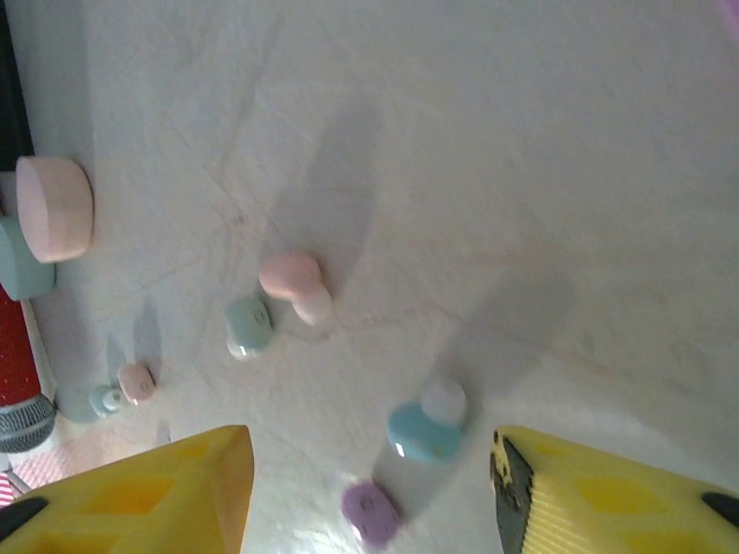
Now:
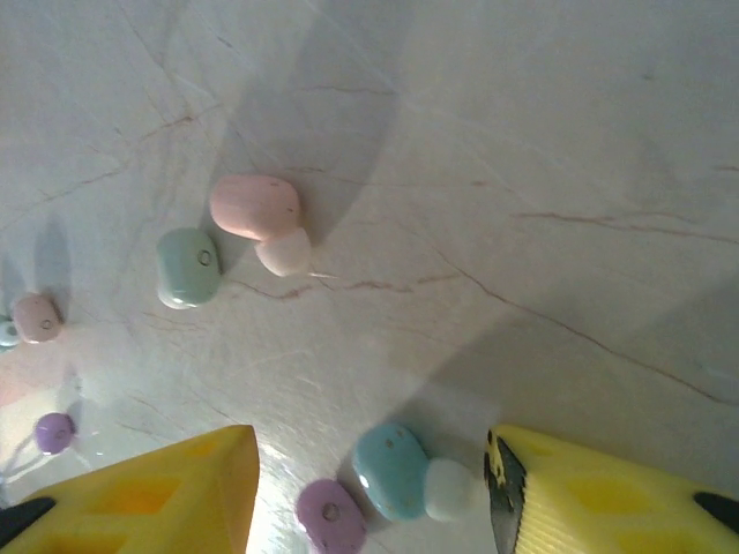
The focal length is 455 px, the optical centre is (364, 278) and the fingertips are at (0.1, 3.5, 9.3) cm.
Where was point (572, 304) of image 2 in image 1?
[505, 316]
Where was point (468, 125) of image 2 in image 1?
[418, 206]
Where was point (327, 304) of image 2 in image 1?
[347, 340]
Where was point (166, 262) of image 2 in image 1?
[233, 325]
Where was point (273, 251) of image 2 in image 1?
[306, 306]
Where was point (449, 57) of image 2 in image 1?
[400, 164]
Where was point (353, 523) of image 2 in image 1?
[387, 514]
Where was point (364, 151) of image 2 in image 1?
[358, 229]
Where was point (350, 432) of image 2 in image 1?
[377, 441]
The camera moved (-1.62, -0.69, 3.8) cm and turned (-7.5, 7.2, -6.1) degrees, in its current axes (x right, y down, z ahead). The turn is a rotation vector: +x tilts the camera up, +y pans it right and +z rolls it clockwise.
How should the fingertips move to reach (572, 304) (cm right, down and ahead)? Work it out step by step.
Same point in image 1: (505, 316)
Lens distortion: small
With the camera's turn undone = (505, 316) rotated by (7.5, -7.2, 6.1) degrees = (442, 267)
Disparity in x = 442 - 572 = -130 px
Pixels from centre = 442 - 364 = 78 px
Depth = (focal length * move right - pixels from centre * move ahead) / disparity = (455 * (-1.62) - 78 * 3.8) / (-130) = (-737.1 - 296.4) / (-130) = -1033.5 / (-130) = 8.0 cm
Right of the camera = (x - centre x) * depth / focal length = (572 - 364) * 8.0 / 455 = 3.7 cm
Down from the camera = (y - centre y) * depth / focal length = (304 - 278) * 8.0 / 455 = 0.5 cm
Offset = (right, down, depth) - fingertips = (3.7, 0.5, 8.0) - (0.1, 3.5, 9.3) = (3.6, -3.0, -1.3) cm
Would closing now pinch that exact spot? no
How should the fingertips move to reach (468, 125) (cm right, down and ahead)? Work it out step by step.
Same point in image 1: (418, 206)
Lens distortion: small
With the camera's turn undone = (418, 206) rotated by (7.5, -7.2, 6.1) degrees = (372, 147)
Disparity in x = 372 - 468 = -96 px
Pixels from centre = 372 - 364 = 8 px
Depth = (focal length * move right - pixels from centre * move ahead) / disparity = (455 * (-1.62) - 8 * 3.8) / (-96) = (-737.1 - 30.4) / (-96) = -767.5 / (-96) = 8.0 cm
Right of the camera = (x - centre x) * depth / focal length = (468 - 364) * 8.0 / 455 = 1.8 cm
Down from the camera = (y - centre y) * depth / focal length = (125 - 278) * 8.0 / 455 = -2.7 cm
Offset = (right, down, depth) - fingertips = (1.8, -2.7, 8.0) - (0.1, 3.5, 9.3) = (1.7, -6.2, -1.3) cm
Would closing now pinch that exact spot? no
